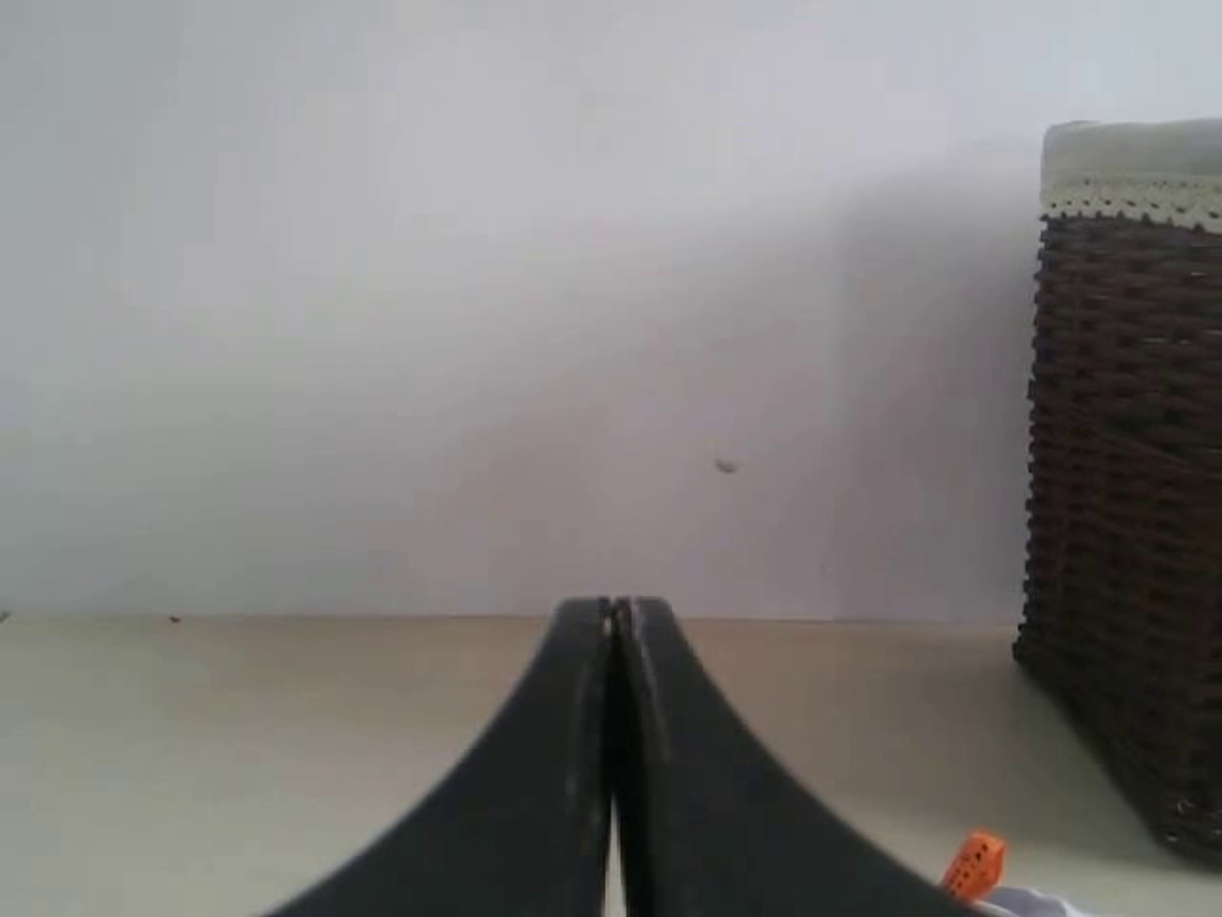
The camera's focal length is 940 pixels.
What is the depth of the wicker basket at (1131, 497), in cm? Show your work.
Real size ≈ 36.0 cm
Edges: (1117, 125), (1117, 782)
Size in pixels = 782 - 125 = 657 px
Distance from the camera = focal length * real size / size in pixels = 940 * 36.0 / 657 = 51.5 cm
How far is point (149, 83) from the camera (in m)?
0.614
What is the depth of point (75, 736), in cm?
54.7
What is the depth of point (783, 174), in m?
0.631
